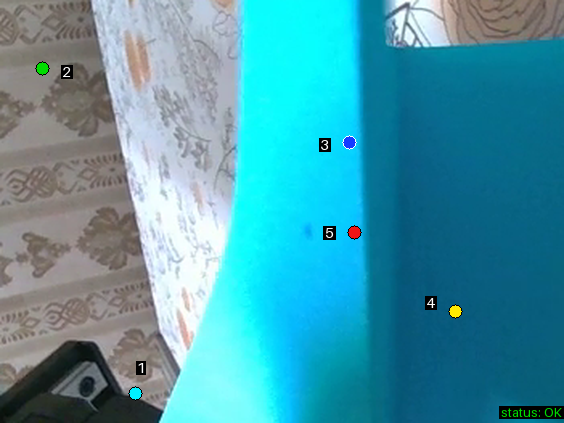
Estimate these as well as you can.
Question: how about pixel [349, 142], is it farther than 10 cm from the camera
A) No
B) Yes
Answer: A

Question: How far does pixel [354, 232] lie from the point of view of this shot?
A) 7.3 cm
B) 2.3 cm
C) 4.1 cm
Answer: A

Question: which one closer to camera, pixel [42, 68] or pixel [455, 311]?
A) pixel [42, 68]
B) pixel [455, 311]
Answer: B

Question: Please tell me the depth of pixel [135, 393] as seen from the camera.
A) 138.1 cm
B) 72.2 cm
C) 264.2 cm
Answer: B

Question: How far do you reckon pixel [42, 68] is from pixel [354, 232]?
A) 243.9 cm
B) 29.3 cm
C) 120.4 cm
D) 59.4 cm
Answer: D

